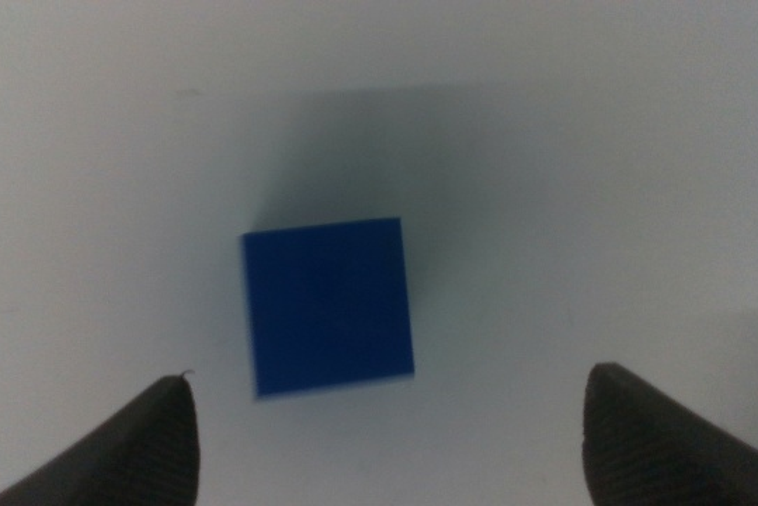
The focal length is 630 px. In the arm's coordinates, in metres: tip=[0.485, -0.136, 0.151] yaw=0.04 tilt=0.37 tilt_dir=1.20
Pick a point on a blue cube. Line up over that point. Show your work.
Blue cube: at (323, 271)
Going straight down, the gripper lands at: (345, 333)
Gap right in the image ≈ -0.006 m
Gap up in the image ≈ 0.021 m
Image right, in the arm's axes = (cos(yaw), sin(yaw)) = (cos(0.04), sin(0.04)) = (0.999, 0.040)
Image up, in the arm's axes = (-sin(yaw), cos(yaw)) = (-0.040, 0.999)
Move = gap right * image right + gap up * image up = -0.006 * (0.999, 0.040) + 0.021 * (-0.040, 0.999) = (-0.007, 0.021) m
New position = tip + move = (0.485, -0.136) + (-0.007, 0.021) = (0.478, -0.115) m
Distance to move = sqrt((-0.007)^2 + 0.021^2) = 0.022 m
Lined up already (within 0.02 m)? 0.022 >= 0.02, so no
